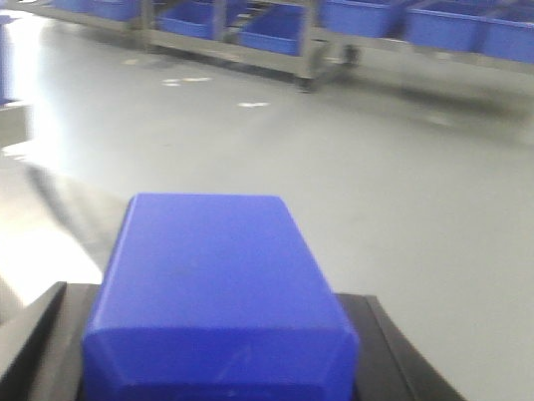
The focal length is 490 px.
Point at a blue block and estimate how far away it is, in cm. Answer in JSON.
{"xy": [220, 338], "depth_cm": 7.6}
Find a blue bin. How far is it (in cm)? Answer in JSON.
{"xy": [448, 25], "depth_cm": 242.5}
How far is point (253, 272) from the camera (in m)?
0.091
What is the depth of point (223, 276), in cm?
9.0
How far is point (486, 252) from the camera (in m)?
1.706
